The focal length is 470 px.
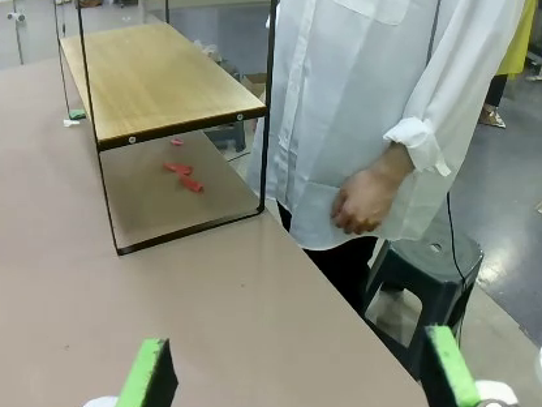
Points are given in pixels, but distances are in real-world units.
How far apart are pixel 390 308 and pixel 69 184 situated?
3.925 feet

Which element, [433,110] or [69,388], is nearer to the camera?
[69,388]

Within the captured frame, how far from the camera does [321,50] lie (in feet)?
2.34

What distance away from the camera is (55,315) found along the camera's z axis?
0.48m

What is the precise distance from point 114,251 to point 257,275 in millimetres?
184

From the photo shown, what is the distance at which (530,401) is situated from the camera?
130.1 centimetres

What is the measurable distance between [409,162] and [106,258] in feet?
1.50

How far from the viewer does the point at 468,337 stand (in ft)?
4.97

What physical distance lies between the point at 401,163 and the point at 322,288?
25.8cm

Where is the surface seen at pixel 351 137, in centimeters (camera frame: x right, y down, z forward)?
(13.0, -10.7, 75.5)

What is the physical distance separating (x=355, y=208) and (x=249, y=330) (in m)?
0.28

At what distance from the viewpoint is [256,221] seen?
2.097ft

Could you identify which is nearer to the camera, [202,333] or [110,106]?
[202,333]

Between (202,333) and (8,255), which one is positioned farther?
(8,255)

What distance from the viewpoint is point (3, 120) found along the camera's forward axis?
0.83 metres

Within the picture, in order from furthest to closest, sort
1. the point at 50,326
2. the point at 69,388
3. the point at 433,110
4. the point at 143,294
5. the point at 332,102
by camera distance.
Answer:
the point at 332,102, the point at 433,110, the point at 143,294, the point at 50,326, the point at 69,388

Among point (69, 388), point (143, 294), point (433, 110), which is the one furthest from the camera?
point (433, 110)

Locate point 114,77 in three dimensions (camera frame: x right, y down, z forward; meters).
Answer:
(-0.214, -0.172, 0.604)

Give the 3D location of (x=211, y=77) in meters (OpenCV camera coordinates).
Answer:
(-0.080, -0.169, 0.616)

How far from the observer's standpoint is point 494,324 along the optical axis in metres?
1.56

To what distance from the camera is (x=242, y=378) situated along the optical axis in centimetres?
44.1

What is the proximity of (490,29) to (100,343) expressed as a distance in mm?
622

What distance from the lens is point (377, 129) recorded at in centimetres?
73.7
